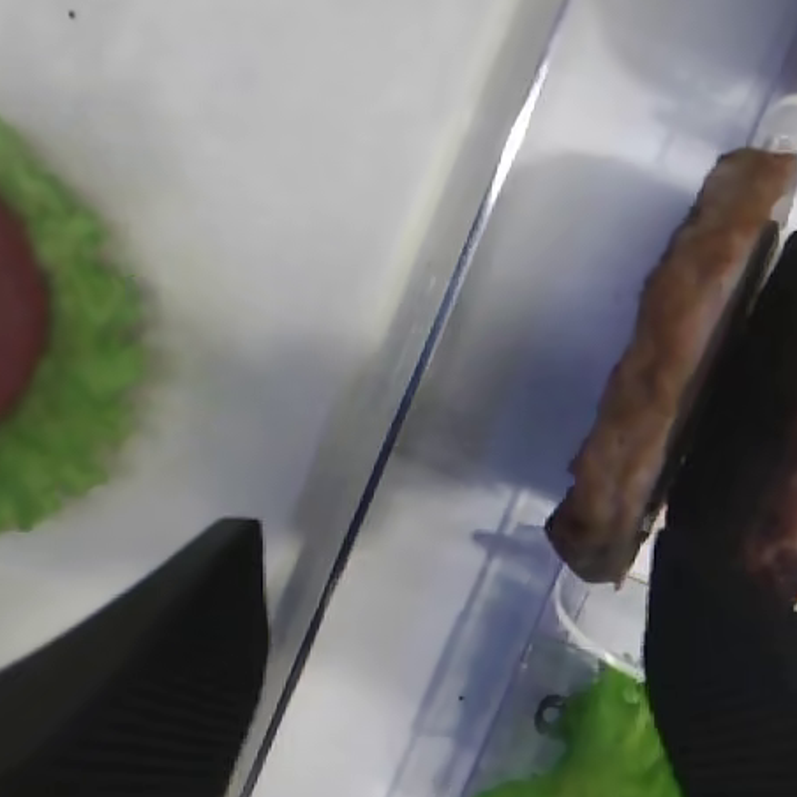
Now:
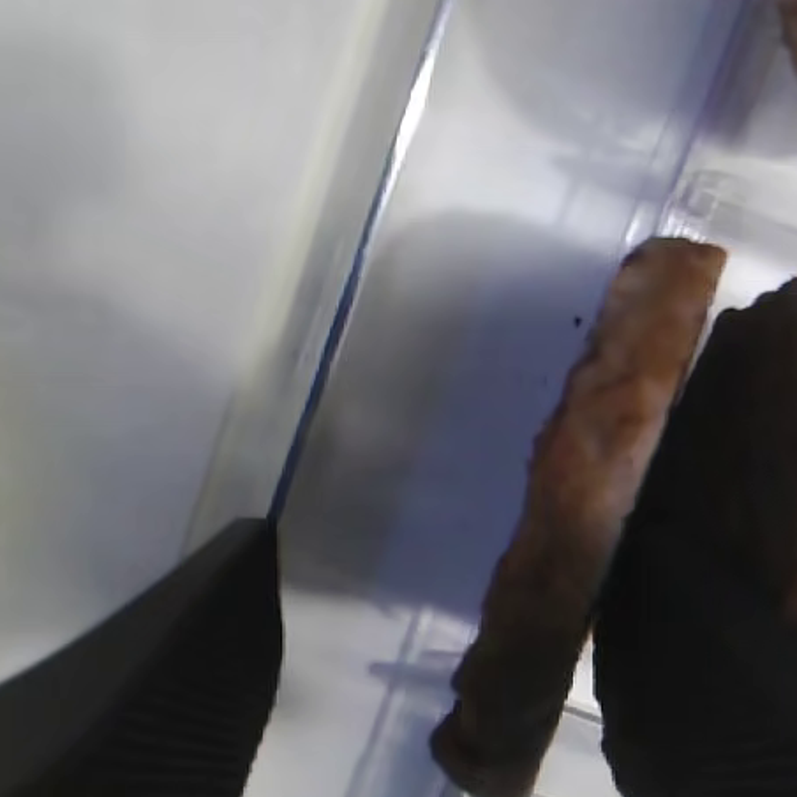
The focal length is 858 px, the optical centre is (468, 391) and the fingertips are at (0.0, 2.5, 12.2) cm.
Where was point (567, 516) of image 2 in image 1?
[669, 322]
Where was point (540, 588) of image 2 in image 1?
[643, 378]
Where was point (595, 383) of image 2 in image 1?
[694, 235]
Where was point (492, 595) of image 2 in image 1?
[606, 396]
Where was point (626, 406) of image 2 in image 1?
[719, 248]
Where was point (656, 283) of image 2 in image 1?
[744, 170]
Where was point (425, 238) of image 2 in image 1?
[546, 174]
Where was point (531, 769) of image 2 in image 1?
[627, 556]
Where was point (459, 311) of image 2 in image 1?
[570, 235]
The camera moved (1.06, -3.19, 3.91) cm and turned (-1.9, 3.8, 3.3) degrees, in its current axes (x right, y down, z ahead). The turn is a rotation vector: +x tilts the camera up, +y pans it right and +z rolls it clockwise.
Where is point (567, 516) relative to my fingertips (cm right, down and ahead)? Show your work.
Same point in image 1: (669, 322)
Lens distortion: small
Corrected for the turn = (669, 322) rotated by (1.9, -3.8, -3.3) degrees = (605, 285)
Parallax in y = 285 - 516 = -231 px
Pixels from centre = 285 - 391 = -106 px
Depth = (focal length * move down - pixels from centre * move ahead) / parallax = (858 * (-3.19) - (-106) * 3.91) / (-231) = (-2737.02 - (-414.46)) / (-231) = -2322.56 / (-231) = 10.1 cm
Right of the camera = (x - centre x) * depth / focal length = (567 - 468) * 10.1 / 858 = 1.2 cm
Down from the camera = (y - centre y) * depth / focal length = (516 - 391) * 10.1 / 858 = 1.5 cm
Offset = (right, down, depth) - fingertips = (1.2, 1.5, 10.1) - (0.0, 2.5, 12.2) = (1.2, -1.0, -2.1) cm
Between the fingers? maybe
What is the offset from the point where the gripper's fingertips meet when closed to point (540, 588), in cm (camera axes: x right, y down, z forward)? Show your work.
Same point in image 1: (643, 378)
Lens distortion: small
Corrected for the turn = (643, 378) rotated by (1.9, -3.8, -3.3) degrees = (583, 341)
Parallax in y = 341 - 588 = -247 px
Pixels from centre = 341 - 391 = -50 px
Depth = (focal length * move down - pixels from centre * move ahead) / parallax = (858 * (-3.19) - (-50) * 3.91) / (-247) = (-2737.02 - (-195.5)) / (-247) = -2541.52 / (-247) = 10.3 cm
Right of the camera = (x - centre x) * depth / focal length = (540 - 468) * 10.3 / 858 = 0.9 cm
Down from the camera = (y - centre y) * depth / focal length = (588 - 391) * 10.3 / 858 = 2.4 cm
Offset = (right, down, depth) - fingertips = (0.9, 2.4, 10.3) - (0.0, 2.5, 12.2) = (0.9, -0.1, -1.9) cm
Between the fingers? yes
